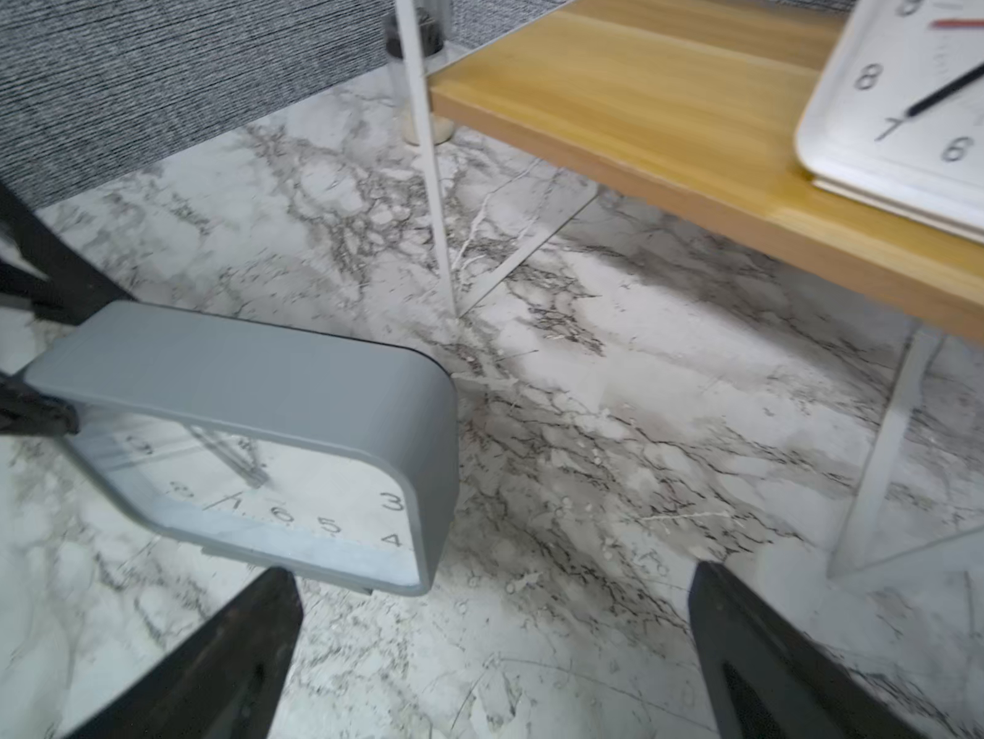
How far is the small white rounded-square clock at (950, 127) from where the fingertips are? Give it in inches.
About 7.0 inches from the small white rounded-square clock at (950, 127).
